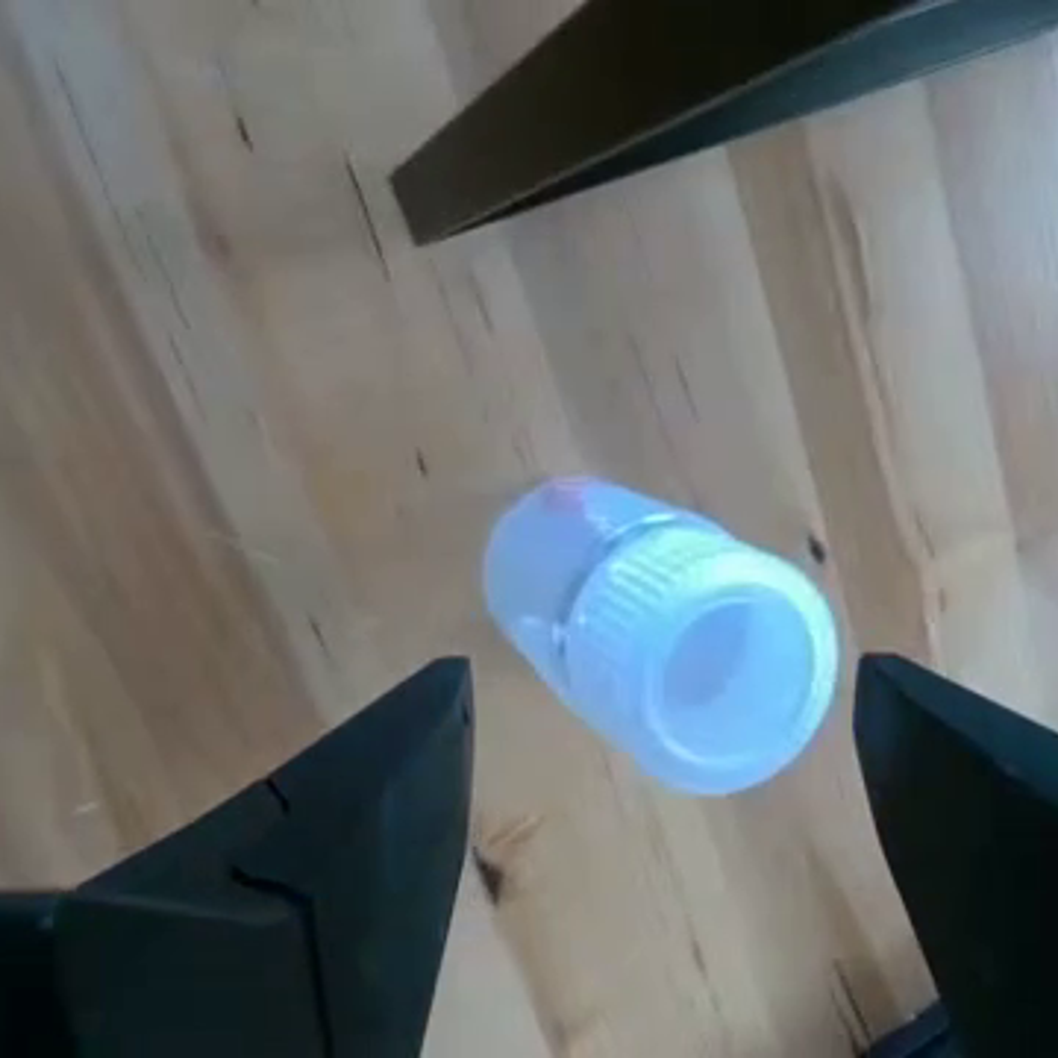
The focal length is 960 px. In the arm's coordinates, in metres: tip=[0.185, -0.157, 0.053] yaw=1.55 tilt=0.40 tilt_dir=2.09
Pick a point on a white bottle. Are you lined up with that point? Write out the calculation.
White bottle: at (671, 627)
Where the gripper would land: (664, 680)
Gap right in the picture ≈ 0.000 m
Gap up in the picture ≈ 0.007 m
Picture right, in the arm's axes = (cos(yaw), sin(yaw)) = (cos(1.55), sin(1.55)) = (0.021, 1.000)
Picture up, in the arm's axes = (-sin(yaw), cos(yaw)) = (-1.000, 0.021)
Move = gap right × picture right + gap up × picture up = 0.000 × (0.021, 1.000) + 0.007 × (-1.000, 0.021) = (-0.007, 0.000) m
New position = tip + move = (0.185, -0.157) + (-0.007, 0.000) = (0.178, -0.157) m
Length of the move = √((-0.007)² + 0.000²) = 0.007 m
Lined up (within 0.02 m)? 0.007 < 0.02, so yes
